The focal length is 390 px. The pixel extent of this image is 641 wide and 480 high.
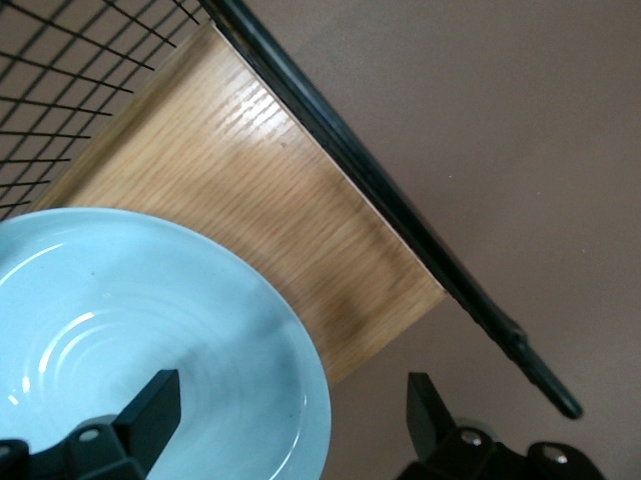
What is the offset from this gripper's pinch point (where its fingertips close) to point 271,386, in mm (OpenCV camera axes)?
(-13, 7, 14)

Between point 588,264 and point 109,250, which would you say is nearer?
point 109,250

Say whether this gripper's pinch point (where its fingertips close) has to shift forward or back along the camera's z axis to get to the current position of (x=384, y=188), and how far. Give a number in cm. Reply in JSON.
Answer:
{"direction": "back", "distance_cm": 5.1}

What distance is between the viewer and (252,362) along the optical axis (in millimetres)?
175

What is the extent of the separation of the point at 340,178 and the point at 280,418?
0.115 m

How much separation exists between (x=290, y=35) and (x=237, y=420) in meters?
0.266

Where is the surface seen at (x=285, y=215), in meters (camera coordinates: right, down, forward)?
(-0.016, -0.011, 0.165)

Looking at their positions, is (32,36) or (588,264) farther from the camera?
(588,264)

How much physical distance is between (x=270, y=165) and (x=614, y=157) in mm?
306

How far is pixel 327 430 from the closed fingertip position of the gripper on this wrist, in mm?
31

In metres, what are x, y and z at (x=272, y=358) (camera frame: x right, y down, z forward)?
(-0.023, 0.053, 0.174)

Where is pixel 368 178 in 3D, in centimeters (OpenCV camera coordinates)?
(1.3, -1.9, 11.5)

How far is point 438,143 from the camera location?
1.024ft

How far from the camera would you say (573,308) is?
34.6 cm

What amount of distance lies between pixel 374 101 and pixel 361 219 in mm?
173

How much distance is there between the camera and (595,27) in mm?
293

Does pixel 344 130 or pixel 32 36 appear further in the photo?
pixel 32 36

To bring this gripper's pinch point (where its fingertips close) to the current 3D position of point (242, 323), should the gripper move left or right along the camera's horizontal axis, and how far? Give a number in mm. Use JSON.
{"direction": "left", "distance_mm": 24}

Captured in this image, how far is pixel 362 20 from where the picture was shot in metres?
0.291

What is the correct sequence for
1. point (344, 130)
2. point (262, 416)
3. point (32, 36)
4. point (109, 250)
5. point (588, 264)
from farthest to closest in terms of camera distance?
point (588, 264)
point (32, 36)
point (262, 416)
point (109, 250)
point (344, 130)

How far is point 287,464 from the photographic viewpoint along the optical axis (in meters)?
0.186

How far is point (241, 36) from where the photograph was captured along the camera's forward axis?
0.316 feet

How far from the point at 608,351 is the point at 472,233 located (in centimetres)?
17.8

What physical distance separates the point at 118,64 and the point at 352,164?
270 mm

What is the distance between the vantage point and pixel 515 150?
0.314m

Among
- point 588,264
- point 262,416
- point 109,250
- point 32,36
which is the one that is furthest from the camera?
point 588,264

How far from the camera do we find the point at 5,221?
0.144m
